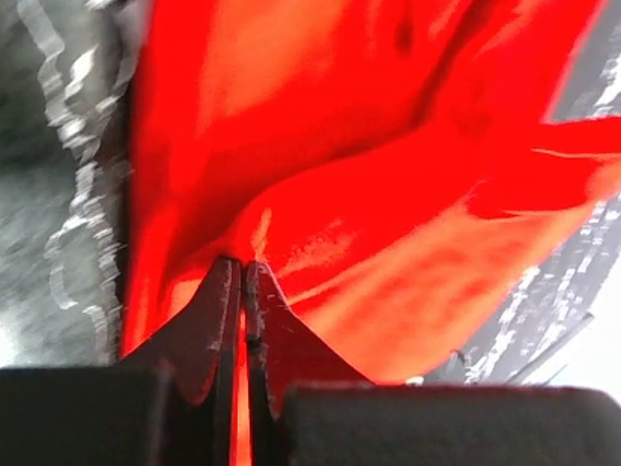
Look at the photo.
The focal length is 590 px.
Q: What is the depth value of point (560, 363)? (in cm) Use a full sentence.
A: The distance from the camera to point (560, 363) is 79.5 centimeters.
Q: What is the depth value of point (358, 226)? (in cm) Use a full sentence.
A: The distance from the camera to point (358, 226) is 21.4 centimeters.
Q: What is the depth value of point (372, 295)? (in cm) Use a full sentence.
A: The distance from the camera to point (372, 295) is 24.1 centimeters.
